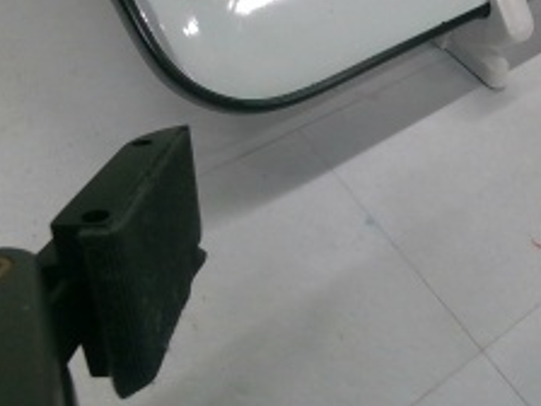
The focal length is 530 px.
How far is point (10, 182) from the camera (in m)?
0.158
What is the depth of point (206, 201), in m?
0.161
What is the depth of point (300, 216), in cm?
16.1
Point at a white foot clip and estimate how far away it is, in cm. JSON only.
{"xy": [476, 42], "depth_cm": 18.9}
